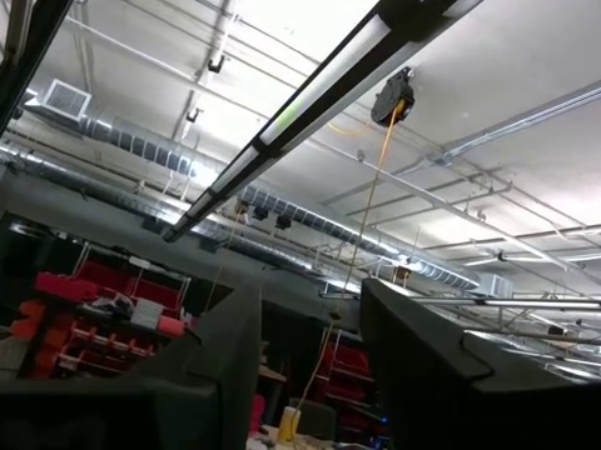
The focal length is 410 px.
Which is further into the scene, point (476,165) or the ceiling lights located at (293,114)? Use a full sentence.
Of point (476,165) and the ceiling lights located at (293,114), the more distant from the viewpoint is point (476,165).
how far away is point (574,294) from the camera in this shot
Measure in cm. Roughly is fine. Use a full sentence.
Looking through the camera, point (574,294) is about 530 centimetres away.
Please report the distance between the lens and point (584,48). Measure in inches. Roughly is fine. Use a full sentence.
Along the camera's viewing axis, point (584,48) is 87 inches out.
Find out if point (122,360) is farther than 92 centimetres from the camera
yes
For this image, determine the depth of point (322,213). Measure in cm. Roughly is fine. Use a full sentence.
The distance from the camera to point (322,213) is 468 centimetres.
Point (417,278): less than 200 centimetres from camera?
no
